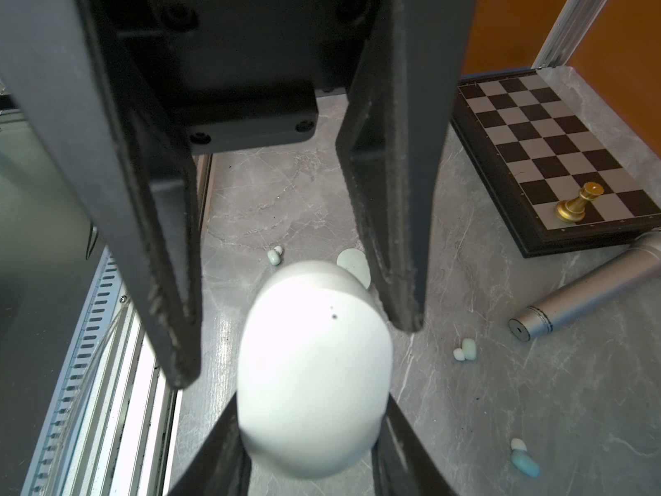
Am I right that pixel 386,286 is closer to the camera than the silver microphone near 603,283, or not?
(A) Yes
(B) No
A
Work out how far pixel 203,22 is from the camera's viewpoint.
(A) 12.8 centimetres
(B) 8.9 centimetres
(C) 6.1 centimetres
C
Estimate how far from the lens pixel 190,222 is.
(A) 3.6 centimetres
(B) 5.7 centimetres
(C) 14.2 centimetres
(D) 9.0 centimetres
D
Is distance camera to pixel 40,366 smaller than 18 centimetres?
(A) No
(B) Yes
A
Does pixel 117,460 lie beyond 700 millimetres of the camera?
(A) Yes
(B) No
B
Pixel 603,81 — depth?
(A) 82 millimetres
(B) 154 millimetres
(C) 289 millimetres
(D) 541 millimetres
D
